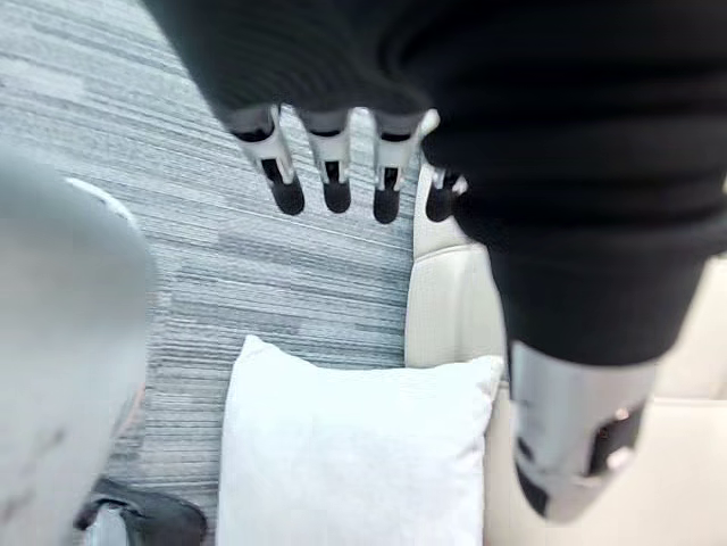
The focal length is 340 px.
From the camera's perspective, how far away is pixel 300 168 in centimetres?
61.6

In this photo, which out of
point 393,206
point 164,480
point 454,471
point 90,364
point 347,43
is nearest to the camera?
point 347,43

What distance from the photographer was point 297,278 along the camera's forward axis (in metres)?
0.590

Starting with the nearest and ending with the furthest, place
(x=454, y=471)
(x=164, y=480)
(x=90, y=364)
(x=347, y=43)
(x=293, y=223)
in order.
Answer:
(x=347, y=43) < (x=90, y=364) < (x=454, y=471) < (x=164, y=480) < (x=293, y=223)

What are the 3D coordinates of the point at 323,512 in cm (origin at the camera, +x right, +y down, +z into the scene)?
(-5.0, 23.3, 35.3)

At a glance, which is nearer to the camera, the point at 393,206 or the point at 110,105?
the point at 393,206

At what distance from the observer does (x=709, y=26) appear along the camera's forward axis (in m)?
0.039

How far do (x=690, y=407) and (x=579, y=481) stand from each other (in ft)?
1.346

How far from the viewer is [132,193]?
503mm

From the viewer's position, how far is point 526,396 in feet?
0.267

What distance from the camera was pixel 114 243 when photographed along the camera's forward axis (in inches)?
5.34

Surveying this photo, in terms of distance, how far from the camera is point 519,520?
328 mm

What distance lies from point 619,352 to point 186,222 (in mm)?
582

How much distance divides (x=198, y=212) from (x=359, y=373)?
1.172ft

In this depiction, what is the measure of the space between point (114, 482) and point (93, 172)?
42.6 centimetres

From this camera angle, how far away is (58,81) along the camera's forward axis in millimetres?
480

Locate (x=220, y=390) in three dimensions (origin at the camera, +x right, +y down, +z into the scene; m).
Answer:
(-0.228, 0.160, 0.519)

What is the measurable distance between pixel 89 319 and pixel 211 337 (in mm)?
429

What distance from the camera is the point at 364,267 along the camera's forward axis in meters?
0.645

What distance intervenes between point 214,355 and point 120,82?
43.3 cm

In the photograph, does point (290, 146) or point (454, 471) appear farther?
point (290, 146)

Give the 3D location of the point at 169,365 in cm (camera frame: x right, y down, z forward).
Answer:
(-29.1, 11.7, 49.5)

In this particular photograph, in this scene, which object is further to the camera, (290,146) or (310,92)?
(290,146)
